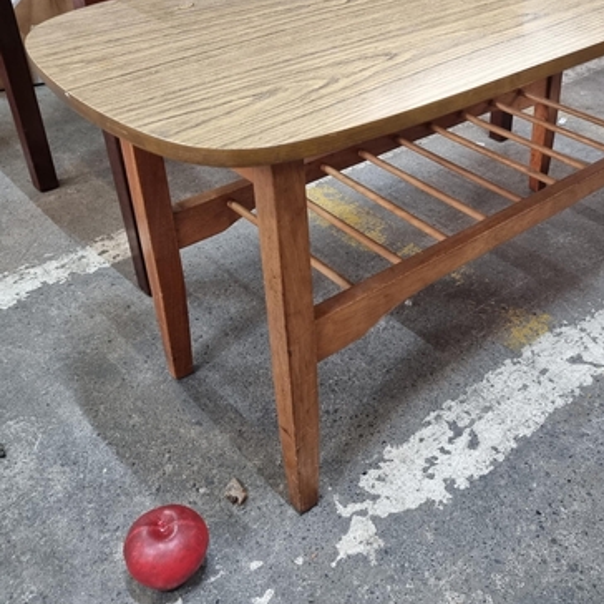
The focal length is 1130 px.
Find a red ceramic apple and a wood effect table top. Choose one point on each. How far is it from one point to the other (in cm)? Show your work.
Red ceramic apple: pixel (166, 546), depth ≈ 113.1 cm
Wood effect table top: pixel (379, 35), depth ≈ 117.1 cm
Difference in the image plane ≈ 56.0 cm
Depth difference = 117.1 - 113.1 = 4.0 cm
Distance = √(difference in the image plane² + depth difference²) = √(56.0² + 4.0²) = 56.1 cm
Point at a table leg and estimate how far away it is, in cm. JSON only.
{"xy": [289, 322], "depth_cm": 110.0}
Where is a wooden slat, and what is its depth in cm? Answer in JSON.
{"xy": [485, 238], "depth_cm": 127.9}
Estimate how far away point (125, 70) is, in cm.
107.3
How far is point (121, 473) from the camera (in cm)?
127.2
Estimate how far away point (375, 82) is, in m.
1.065
